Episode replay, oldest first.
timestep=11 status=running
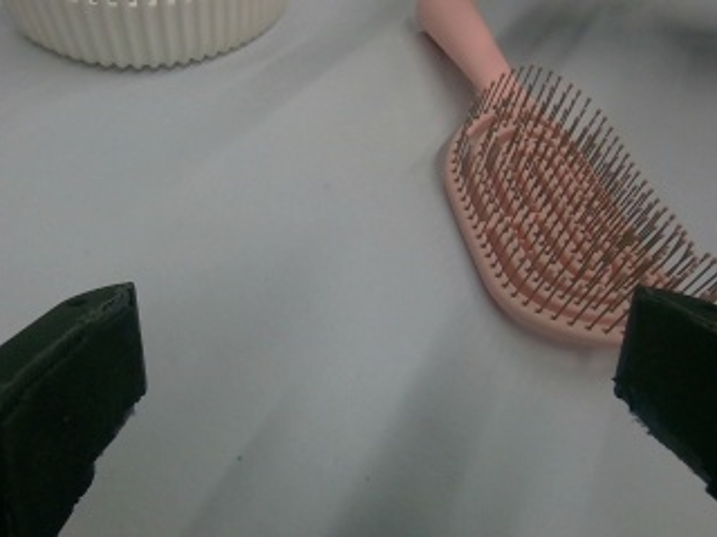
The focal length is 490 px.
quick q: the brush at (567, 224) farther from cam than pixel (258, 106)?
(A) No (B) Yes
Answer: A
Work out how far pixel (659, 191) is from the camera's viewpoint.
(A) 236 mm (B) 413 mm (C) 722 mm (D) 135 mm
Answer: A
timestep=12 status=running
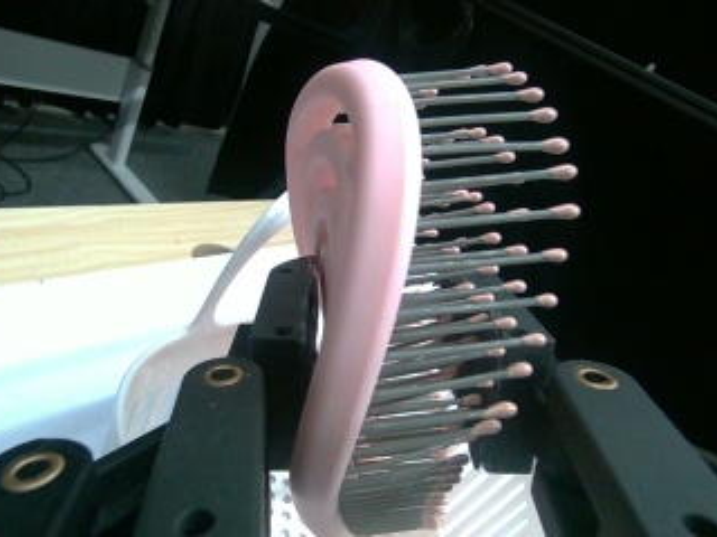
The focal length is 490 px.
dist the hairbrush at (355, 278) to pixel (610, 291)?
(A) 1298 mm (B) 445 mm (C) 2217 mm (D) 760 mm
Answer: A
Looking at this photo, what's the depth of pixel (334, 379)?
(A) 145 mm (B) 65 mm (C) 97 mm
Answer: B
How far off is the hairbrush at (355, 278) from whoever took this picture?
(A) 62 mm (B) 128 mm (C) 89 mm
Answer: A
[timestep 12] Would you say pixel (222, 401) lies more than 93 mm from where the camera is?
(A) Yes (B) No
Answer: B
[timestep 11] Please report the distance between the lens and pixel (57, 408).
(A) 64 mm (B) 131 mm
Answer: A
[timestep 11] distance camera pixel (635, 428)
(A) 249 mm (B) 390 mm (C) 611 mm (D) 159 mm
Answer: D
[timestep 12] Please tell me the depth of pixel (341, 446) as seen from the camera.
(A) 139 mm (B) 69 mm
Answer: B
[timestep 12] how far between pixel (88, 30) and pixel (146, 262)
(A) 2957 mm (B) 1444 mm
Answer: B
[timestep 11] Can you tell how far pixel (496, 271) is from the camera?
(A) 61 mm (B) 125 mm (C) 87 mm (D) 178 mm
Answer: D
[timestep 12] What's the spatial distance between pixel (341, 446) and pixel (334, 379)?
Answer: 11 mm
